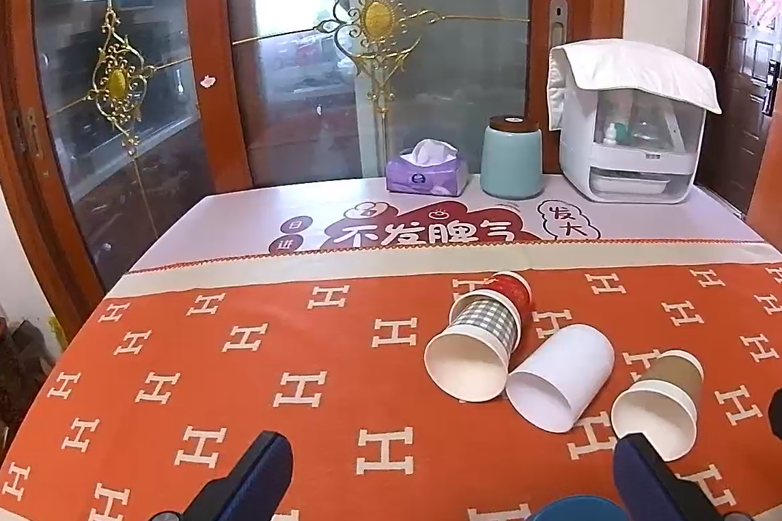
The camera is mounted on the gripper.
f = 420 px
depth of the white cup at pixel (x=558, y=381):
12.2 in
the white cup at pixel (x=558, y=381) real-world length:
3.9 in
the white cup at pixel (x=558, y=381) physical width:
2.4 in
